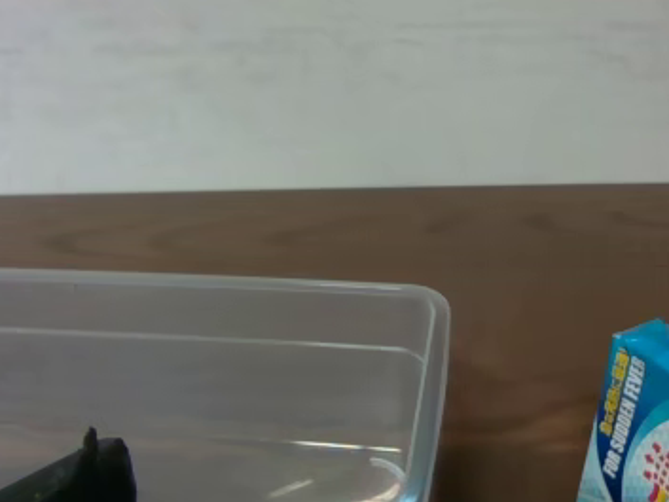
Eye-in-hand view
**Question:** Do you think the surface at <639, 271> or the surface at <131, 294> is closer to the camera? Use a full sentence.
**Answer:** Of the surface at <639, 271> and the surface at <131, 294>, the camera is closer to the surface at <131, 294>.

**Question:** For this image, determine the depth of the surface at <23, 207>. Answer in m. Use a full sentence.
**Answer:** The camera is separated from the surface at <23, 207> by 0.647 m.

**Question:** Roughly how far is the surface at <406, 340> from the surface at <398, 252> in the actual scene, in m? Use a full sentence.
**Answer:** Measured point to point, the surface at <406, 340> and the surface at <398, 252> are 0.206 m apart.

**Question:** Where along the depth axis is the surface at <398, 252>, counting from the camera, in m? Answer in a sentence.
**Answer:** The distance between the camera and the surface at <398, 252> comes out to 0.499 m.

